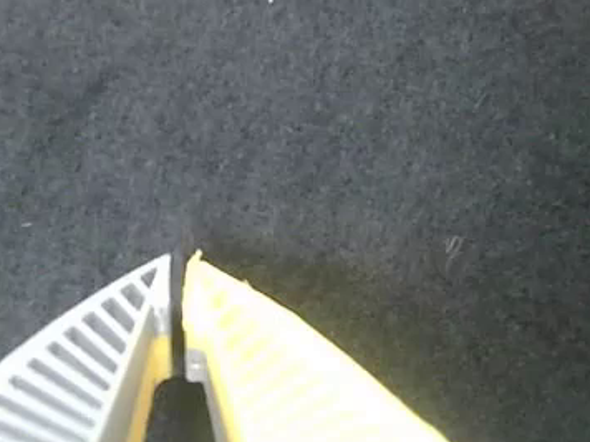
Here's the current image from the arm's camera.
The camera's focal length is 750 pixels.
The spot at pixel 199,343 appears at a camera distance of 11cm.
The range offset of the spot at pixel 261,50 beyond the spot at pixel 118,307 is 3cm.
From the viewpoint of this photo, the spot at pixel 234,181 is 15cm away.
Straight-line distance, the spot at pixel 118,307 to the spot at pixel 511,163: 8cm.
